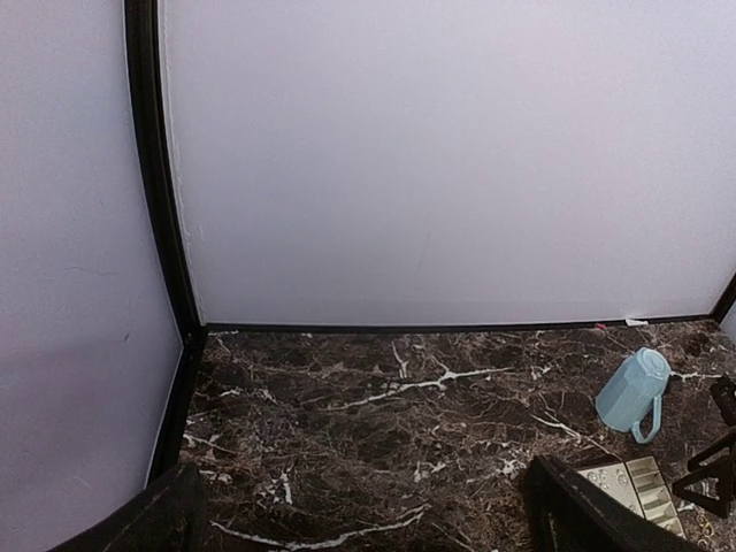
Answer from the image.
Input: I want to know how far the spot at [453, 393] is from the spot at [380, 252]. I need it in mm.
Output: Roughly 221 mm in a straight line.
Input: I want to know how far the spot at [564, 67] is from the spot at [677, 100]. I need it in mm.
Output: Roughly 230 mm in a straight line.
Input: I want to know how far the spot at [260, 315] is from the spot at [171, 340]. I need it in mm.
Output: Roughly 146 mm in a straight line.
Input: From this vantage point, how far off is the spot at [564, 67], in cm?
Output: That's 40.7 cm.
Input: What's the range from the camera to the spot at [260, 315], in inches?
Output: The depth is 23.8 in.
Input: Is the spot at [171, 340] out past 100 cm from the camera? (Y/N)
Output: N
